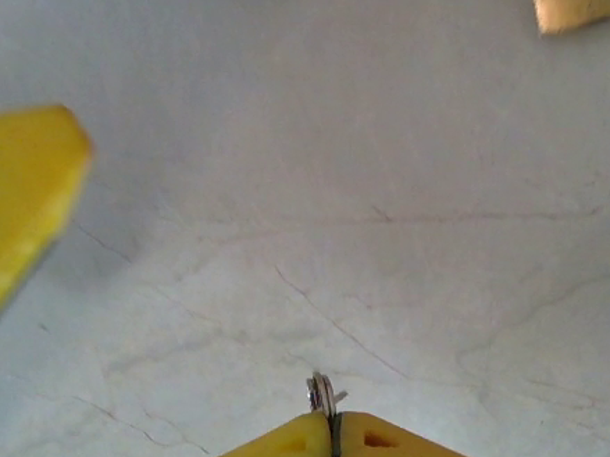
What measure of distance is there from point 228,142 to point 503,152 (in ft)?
0.327

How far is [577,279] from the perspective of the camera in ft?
0.490

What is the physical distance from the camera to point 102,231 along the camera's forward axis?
0.237m

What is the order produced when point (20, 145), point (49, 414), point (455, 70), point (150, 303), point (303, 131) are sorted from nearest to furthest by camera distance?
point (20, 145)
point (455, 70)
point (303, 131)
point (150, 303)
point (49, 414)

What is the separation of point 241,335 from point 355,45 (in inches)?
4.35

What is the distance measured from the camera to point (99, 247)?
0.238 m

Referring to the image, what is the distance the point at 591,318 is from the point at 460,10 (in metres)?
0.099

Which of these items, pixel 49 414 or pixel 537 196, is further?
pixel 49 414

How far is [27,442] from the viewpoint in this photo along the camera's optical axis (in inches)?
10.26

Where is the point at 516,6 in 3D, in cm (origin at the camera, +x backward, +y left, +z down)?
(-15.8, -6.2, -6.5)

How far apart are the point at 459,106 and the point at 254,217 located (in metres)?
0.081

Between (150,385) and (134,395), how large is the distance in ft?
0.035

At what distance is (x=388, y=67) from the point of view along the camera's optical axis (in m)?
0.177

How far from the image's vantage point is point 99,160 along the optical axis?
23.8cm

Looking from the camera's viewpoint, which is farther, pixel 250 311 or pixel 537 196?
pixel 250 311

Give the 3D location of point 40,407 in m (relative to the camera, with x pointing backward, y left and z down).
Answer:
(-0.256, 0.123, 0.084)

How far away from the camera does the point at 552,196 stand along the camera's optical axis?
153 millimetres

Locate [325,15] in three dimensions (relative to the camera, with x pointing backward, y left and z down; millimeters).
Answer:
(-188, -7, -73)

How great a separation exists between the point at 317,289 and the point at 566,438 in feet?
0.290

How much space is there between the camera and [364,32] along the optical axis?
0.593 feet

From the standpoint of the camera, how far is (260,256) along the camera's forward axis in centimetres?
19.9

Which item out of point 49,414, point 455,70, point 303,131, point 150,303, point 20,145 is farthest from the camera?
point 49,414

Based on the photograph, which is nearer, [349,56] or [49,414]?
[349,56]
